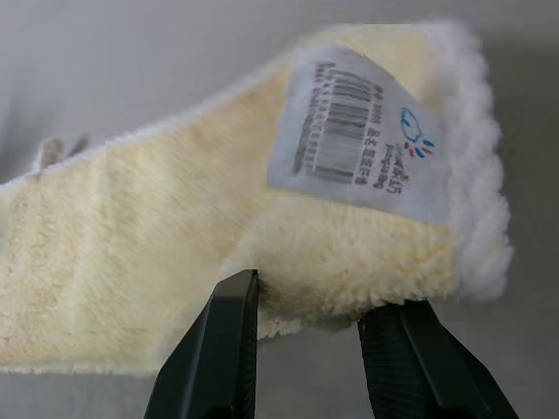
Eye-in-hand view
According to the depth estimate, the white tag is 8.3 centimetres from the camera.
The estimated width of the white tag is 3.9 centimetres.
